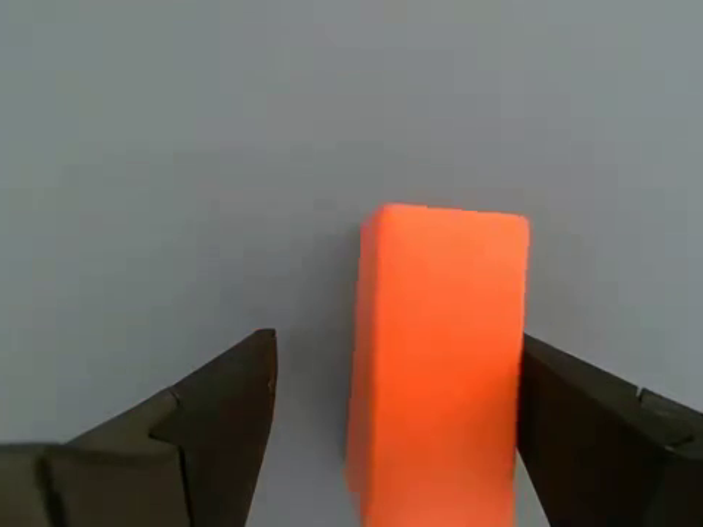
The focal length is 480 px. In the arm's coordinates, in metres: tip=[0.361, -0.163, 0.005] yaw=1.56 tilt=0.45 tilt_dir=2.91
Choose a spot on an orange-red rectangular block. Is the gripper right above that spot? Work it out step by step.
Orange-red rectangular block: pixel (441, 352)
Spot straight below the gripper: (383, 347)
Gap right in the picture ≈ 0.006 m
Gap up in the picture ≈ 0.001 m
Picture right, in the arm's axes = (cos(yaw), sin(yaw)) = (cos(1.56), sin(1.56)) = (0.011, 1.000)
Picture up, in the arm's axes = (-sin(yaw), cos(yaw)) = (-1.000, 0.011)
Move = gap right · picture right + gap up · picture up = 0.006 · (0.011, 1.000) + 0.001 · (-1.000, 0.011) = (-0.001, 0.006) m
Target = tip + move = (0.361, -0.163) + (-0.001, 0.006) = (0.360, -0.157) m
Length of the move = √((-0.001)² + 0.006²) = 0.006 m
Lined up (within 0.02 m)? 0.006 < 0.02, so yes
